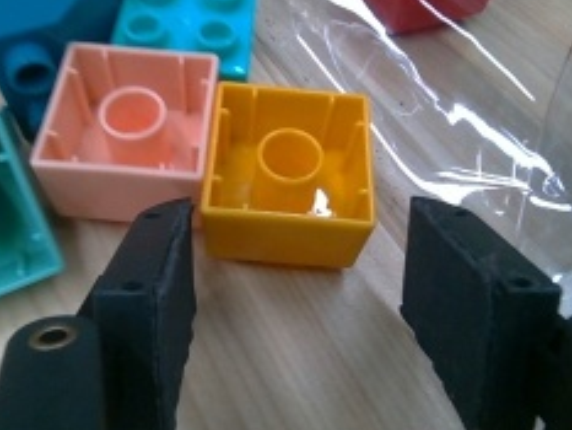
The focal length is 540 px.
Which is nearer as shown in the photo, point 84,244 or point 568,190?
point 84,244

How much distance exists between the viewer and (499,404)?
0.228 ft

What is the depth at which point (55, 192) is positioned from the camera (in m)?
0.100

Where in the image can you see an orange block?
(288, 170)

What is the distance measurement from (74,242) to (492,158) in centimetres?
10.2

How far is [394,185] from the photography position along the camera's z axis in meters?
0.130

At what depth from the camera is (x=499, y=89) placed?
14.9 centimetres

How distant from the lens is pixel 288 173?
4.01 inches

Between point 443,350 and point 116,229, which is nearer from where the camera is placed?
point 443,350

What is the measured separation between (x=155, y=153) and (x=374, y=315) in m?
0.056

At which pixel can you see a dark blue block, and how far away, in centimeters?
(35, 6), 10.3 centimeters

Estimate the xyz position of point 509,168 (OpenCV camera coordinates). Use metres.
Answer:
(0.055, -0.012, 0.136)

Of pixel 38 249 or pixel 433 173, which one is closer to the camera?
pixel 38 249

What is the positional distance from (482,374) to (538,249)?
6.3 cm

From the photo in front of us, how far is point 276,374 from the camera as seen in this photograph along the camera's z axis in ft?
0.347

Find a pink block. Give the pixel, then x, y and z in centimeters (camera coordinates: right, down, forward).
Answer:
(128, 148), at (-2.7, -1.2, 9.1)

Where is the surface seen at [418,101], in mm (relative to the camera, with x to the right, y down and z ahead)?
(35, -30, 144)

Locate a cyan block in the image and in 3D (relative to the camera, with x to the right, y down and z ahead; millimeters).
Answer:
(182, 11), at (-25, -49, 125)

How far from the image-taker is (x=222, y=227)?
8.8 cm

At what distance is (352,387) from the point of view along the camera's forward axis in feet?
0.349
